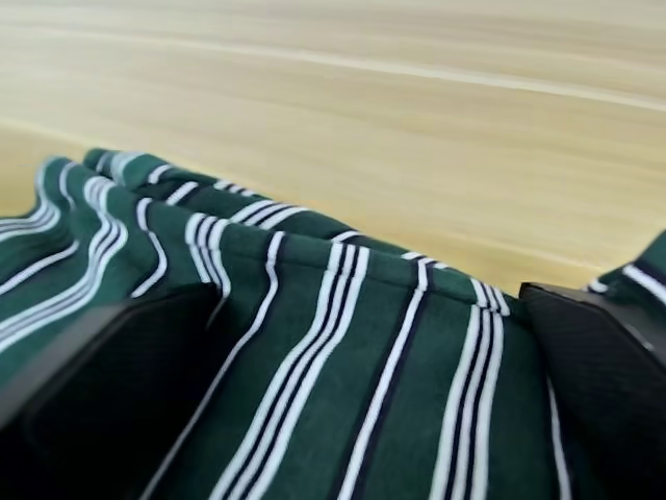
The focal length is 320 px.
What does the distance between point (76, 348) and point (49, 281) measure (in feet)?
0.223

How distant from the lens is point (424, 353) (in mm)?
79

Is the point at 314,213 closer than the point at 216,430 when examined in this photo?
No

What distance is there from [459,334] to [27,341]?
4.82 inches

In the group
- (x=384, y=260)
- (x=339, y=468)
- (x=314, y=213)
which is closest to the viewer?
(x=339, y=468)

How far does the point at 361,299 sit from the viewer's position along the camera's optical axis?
3.46 inches

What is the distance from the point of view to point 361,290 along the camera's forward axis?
89mm

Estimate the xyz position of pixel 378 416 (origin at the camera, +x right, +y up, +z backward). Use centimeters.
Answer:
(0.9, -3.4, -7.2)

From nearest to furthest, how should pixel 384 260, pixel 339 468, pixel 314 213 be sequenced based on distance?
pixel 339 468, pixel 384 260, pixel 314 213

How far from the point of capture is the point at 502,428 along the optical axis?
0.230 feet

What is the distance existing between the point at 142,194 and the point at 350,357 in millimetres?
95

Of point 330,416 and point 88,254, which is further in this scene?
point 88,254

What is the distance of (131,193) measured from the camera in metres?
0.110

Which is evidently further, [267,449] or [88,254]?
[88,254]

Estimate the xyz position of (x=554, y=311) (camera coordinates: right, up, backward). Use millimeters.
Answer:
(50, -10, -74)

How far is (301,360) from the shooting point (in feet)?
0.265

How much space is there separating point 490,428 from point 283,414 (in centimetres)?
4.7

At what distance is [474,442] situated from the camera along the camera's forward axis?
6.8cm

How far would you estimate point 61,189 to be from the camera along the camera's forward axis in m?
0.118

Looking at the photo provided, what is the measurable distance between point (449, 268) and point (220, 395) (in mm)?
70

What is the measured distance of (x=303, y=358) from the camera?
0.266 ft

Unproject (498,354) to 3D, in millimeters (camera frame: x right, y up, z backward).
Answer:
(40, -22, -80)

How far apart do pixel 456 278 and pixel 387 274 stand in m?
0.019
